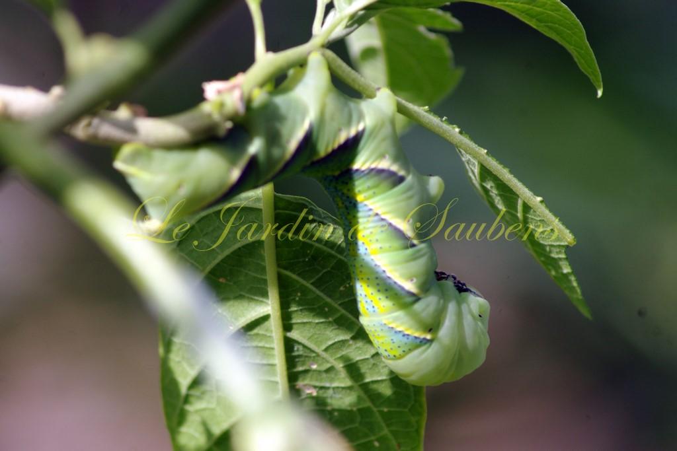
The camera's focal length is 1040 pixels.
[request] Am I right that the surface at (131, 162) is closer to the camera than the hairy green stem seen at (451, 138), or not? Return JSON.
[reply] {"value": true}
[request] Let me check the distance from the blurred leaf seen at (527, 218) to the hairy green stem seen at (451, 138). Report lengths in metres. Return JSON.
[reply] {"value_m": 0.026}
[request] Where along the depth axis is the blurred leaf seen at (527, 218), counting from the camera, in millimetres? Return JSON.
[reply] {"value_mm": 196}
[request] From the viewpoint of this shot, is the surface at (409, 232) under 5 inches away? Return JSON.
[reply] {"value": false}
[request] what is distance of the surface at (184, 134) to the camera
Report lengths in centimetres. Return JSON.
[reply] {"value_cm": 12.8}
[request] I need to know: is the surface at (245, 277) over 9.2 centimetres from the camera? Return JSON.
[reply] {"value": true}
